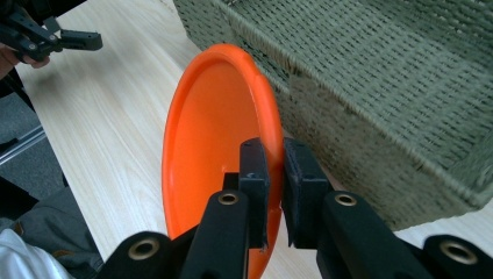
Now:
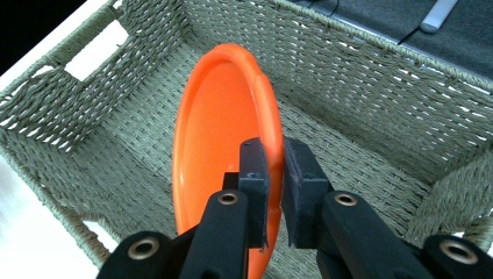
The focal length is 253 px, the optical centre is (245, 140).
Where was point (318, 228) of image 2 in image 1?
on the gripper
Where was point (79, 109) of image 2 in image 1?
out of view
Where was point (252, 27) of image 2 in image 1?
out of view
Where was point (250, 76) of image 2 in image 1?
moved
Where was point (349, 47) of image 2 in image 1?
out of view
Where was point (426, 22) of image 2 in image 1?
out of view
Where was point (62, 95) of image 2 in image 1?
out of view
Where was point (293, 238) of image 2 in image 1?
on the gripper
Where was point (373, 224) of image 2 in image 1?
on the gripper
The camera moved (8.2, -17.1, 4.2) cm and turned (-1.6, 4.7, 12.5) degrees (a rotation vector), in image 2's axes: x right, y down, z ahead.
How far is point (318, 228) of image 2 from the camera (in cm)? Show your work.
Match in image 1: it moves with the camera, so can't triangulate
Depth by eye ≈ 7.7 cm
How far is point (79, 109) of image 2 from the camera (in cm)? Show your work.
Match in image 1: out of view, so can't triangulate
Depth by eye ≈ 30.5 cm
